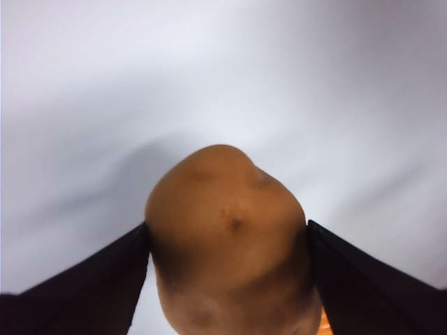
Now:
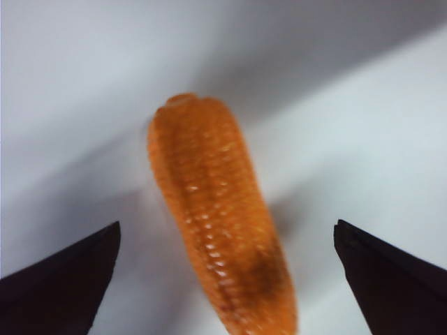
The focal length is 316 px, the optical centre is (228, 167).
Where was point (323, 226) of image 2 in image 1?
out of view
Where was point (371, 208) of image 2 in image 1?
out of view
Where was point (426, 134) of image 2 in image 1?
out of view
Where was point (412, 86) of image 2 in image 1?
out of view
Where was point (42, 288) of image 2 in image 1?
on the gripper
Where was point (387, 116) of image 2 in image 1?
out of view
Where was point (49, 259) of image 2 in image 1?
on the gripper
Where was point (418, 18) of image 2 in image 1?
out of view
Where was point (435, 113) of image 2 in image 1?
out of view
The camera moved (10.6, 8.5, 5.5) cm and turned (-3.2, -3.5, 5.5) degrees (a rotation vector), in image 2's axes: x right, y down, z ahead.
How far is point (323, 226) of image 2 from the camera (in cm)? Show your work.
Same point in image 1: out of view, so can't triangulate
Estimated depth: about 19.1 cm
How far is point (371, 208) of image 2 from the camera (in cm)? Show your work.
Same point in image 1: out of view, so can't triangulate
Estimated depth: about 19.6 cm
